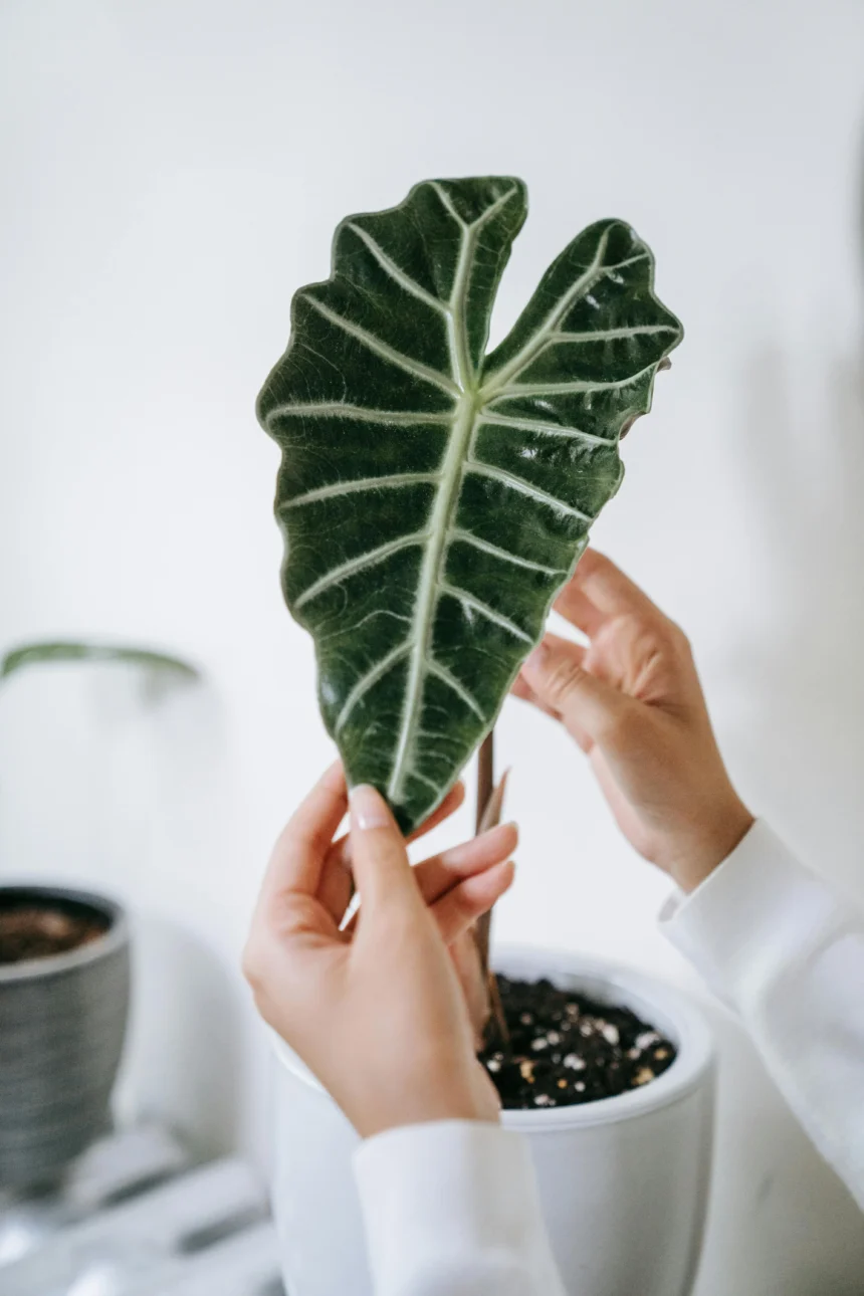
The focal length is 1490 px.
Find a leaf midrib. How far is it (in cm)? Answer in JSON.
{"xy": [444, 495], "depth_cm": 62.1}
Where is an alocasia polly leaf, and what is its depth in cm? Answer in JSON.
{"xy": [450, 461], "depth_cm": 62.7}
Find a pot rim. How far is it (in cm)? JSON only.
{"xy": [617, 992], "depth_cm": 80.2}
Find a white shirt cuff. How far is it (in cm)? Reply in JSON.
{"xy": [751, 916], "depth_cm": 72.6}
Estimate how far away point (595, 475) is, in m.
0.61
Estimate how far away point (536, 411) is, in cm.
63.3
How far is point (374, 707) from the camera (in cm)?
58.3
